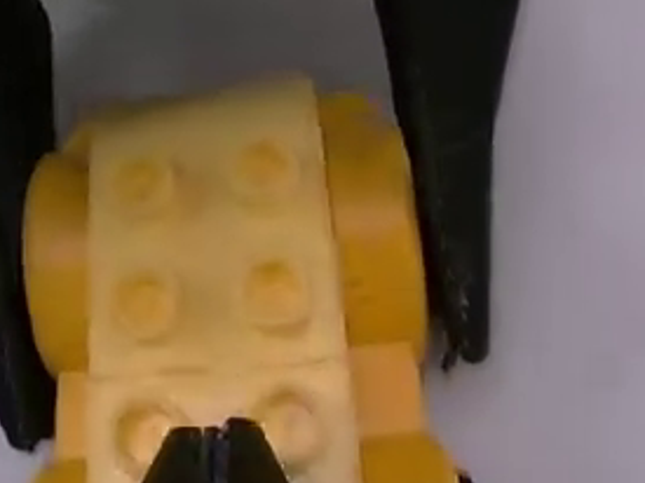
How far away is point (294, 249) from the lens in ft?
0.39

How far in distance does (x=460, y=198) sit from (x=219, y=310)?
3.4cm

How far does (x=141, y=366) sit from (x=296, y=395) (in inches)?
0.76

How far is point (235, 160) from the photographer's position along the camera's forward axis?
4.86 inches

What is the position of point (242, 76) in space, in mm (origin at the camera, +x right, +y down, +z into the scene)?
(-15, -32, 175)

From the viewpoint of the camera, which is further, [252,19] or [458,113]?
[252,19]

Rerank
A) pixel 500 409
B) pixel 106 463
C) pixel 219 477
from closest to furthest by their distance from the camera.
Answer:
pixel 219 477 < pixel 106 463 < pixel 500 409

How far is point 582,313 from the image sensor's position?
0.15m

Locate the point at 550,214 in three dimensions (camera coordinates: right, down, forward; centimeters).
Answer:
(3.8, -0.5, 16.0)

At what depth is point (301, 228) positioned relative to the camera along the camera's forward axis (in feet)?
0.39

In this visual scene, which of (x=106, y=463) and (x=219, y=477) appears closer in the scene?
(x=219, y=477)

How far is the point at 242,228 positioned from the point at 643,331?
69 millimetres

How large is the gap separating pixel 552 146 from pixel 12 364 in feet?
0.32

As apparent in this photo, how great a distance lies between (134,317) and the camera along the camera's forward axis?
0.12 m

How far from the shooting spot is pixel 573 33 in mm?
174

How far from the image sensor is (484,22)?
0.11 metres

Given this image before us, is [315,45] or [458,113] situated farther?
[315,45]

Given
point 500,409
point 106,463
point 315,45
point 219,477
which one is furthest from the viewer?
point 315,45

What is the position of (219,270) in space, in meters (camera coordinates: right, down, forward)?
(-0.013, 0.004, 0.118)

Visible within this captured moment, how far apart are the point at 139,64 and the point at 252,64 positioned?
0.02 meters

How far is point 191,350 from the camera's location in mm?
114

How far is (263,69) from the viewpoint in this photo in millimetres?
176

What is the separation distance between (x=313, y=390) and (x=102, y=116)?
5.1 centimetres
